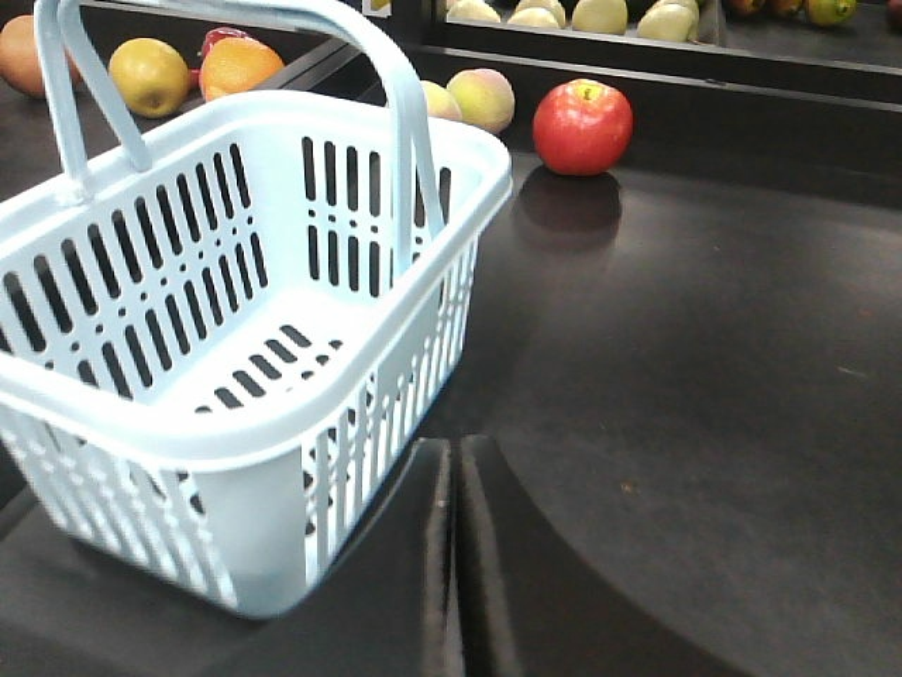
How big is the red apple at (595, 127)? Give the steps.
Real size ≈ 9.8 cm
Edges: (533, 127), (632, 127)
Apparent size = 632 - 533 = 99 px
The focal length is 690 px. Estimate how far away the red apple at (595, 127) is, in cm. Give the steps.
Distance from the camera = focal length * real size / apparent size = 690 * 9.8 / 99 = 68.3 cm
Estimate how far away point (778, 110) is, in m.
0.754
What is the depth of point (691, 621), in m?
0.338
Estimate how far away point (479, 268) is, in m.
0.588
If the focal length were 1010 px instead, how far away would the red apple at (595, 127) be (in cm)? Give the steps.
Distance from the camera = focal length * real size / apparent size = 1010 * 9.8 / 99 = 100.0 cm
